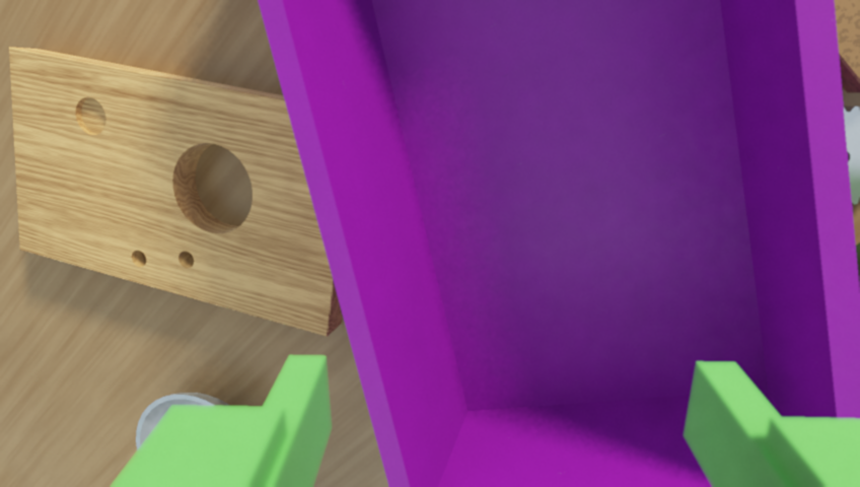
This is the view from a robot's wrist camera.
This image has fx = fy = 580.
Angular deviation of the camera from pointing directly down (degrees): 21
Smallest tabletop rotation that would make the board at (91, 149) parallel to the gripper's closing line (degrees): 10
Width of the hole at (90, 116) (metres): 0.021
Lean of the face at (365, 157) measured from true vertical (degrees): 0
